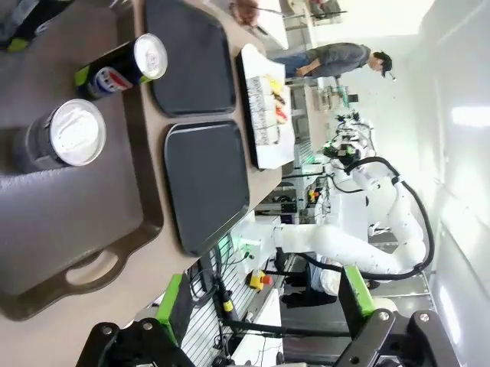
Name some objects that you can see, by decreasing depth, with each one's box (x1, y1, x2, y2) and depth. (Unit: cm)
- black rectangular tray: [235, 51, 260, 169]; 76.8 cm
- black rectangular tray: [163, 121, 250, 256]; 60.0 cm
- black rectangular tray: [145, 0, 236, 116]; 57.5 cm
- brown plastic tray: [0, 2, 163, 320]; 26.6 cm
- black pepsi can: [75, 33, 168, 100]; 25.3 cm

